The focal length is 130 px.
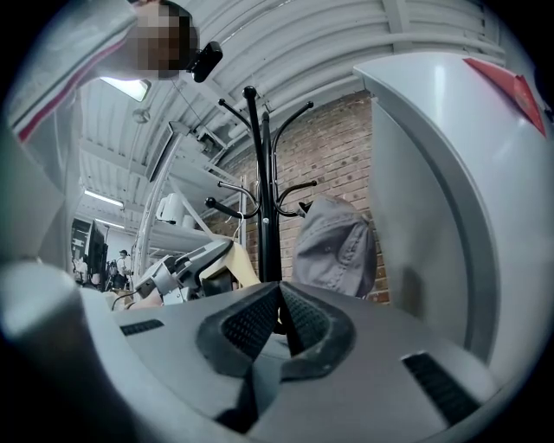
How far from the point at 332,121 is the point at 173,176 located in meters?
1.304

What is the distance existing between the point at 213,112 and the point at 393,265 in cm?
206.8

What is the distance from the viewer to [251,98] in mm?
163

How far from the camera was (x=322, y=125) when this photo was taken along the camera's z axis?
2.996 feet

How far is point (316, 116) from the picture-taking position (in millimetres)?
979

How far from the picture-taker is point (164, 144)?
1.201 meters

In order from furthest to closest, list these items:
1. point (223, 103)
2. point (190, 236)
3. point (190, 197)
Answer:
point (190, 197), point (190, 236), point (223, 103)

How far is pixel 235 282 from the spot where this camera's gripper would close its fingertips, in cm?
13.0

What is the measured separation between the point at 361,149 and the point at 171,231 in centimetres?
124.2

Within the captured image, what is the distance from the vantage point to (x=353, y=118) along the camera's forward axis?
0.771 metres

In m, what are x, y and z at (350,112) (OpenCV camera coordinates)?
(0.585, -0.863, 0.800)

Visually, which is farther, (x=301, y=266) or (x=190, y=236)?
(x=190, y=236)

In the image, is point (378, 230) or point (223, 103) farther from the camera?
point (378, 230)

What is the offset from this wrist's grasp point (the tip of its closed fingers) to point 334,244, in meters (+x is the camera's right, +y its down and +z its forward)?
(0.083, -0.019, 0.058)

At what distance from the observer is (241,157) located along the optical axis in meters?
1.449

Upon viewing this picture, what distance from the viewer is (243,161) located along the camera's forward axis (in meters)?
1.389

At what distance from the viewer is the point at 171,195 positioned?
77.1 centimetres

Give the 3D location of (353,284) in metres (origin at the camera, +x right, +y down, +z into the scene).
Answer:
(0.101, 0.086, 0.149)

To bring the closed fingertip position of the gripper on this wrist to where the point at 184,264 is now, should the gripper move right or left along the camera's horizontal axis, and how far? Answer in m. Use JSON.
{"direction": "left", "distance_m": 0.146}

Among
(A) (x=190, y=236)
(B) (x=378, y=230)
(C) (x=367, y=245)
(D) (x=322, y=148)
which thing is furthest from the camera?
(D) (x=322, y=148)

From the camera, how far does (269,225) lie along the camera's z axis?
0.290m

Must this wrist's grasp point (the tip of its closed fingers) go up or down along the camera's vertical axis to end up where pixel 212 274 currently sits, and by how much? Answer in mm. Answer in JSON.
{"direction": "down", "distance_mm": 49}

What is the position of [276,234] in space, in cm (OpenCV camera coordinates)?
(-0.2, 3.4, 30.0)

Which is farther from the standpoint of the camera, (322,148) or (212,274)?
(322,148)

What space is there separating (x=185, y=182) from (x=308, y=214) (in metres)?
1.087

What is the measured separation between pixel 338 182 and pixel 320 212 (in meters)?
0.668

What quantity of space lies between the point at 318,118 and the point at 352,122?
32.1 cm
